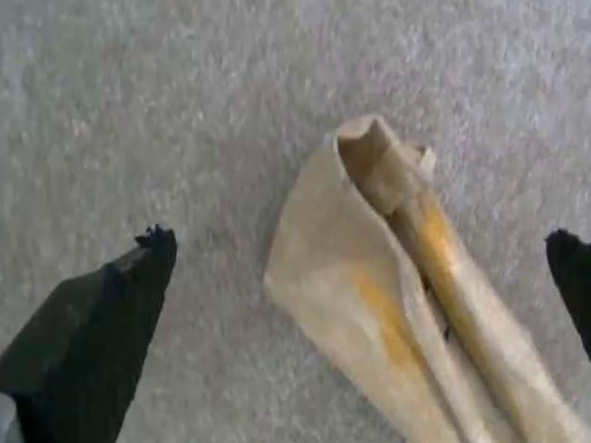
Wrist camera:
> What is the true 3D distance from the surface at [334, 329] to the surface at [24, 366]? In millimetres, please. No need to be exact.
Approx. 112mm
> From the camera's viewpoint, is the surface at [24, 366] closer in than the surface at [59, 170]?
Yep
> At what distance from the camera does the surface at [185, 223] appear? In millimetres, please. No need to be exact.
Approx. 181mm
> How far from the surface at [136, 1] is the surface at [87, 360]? In millimetres, please. No need to be exact.
Approx. 127mm
> How far is the surface at [185, 223] away from the surface at [129, 192]? In millimetres, please. No need to be exact.
Approx. 22mm
> Tell me the distance from the camera to the surface at [87, 360]. In millimetres, please. No need to be exact.
Approx. 84mm
> Tell me the distance from the viewpoint to the surface at [129, 192]. In millimetres, please. No need to be exact.
Approx. 176mm
> Depth of the surface at [136, 1] from the viewer? In millimetres, please. No need to be exact.
Approx. 179mm
